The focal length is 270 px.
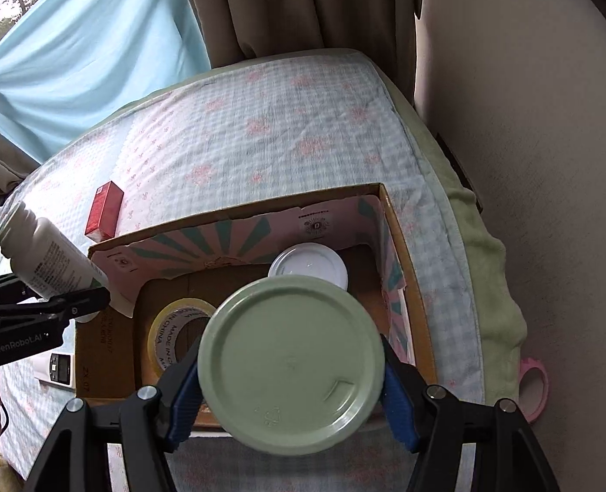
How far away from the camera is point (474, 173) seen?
48.6 centimetres

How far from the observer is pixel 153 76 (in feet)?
2.360

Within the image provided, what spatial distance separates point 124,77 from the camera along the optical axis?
672 mm

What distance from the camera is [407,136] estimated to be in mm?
353

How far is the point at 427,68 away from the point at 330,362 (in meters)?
0.764

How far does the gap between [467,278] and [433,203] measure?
0.096 m

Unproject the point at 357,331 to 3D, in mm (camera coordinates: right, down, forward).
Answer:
(20, 31, 92)

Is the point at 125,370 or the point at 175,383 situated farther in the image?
the point at 125,370

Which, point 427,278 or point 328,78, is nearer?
point 427,278

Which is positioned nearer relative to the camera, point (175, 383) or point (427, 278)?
point (175, 383)

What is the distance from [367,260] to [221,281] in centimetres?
16.3

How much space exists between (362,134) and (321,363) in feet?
1.195

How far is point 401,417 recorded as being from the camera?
0.221 ft

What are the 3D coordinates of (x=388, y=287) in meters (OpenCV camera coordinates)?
(0.075, 0.035, 0.222)

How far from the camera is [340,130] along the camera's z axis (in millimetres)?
382

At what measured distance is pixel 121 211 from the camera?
0.385 metres

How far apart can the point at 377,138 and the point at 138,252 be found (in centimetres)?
35.1

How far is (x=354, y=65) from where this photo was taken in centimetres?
47.2

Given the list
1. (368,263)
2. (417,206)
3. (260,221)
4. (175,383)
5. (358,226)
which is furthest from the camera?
(417,206)

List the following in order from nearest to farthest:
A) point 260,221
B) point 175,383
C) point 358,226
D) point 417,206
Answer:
point 175,383 < point 260,221 < point 358,226 < point 417,206

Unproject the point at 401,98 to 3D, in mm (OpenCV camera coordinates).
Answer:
(191, -289, 434)

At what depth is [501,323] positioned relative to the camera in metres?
0.233
